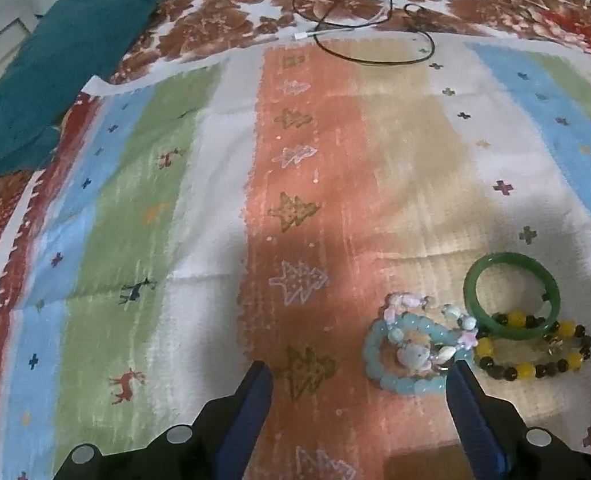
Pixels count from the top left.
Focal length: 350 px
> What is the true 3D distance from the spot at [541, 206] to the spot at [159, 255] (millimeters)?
338 millimeters
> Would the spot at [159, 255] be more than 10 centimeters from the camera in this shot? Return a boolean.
True
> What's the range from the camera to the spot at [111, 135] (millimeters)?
440 millimeters
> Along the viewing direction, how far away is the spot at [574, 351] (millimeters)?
180 millimeters
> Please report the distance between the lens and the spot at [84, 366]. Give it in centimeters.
24.1 centimeters
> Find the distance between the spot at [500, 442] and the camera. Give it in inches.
2.4 inches
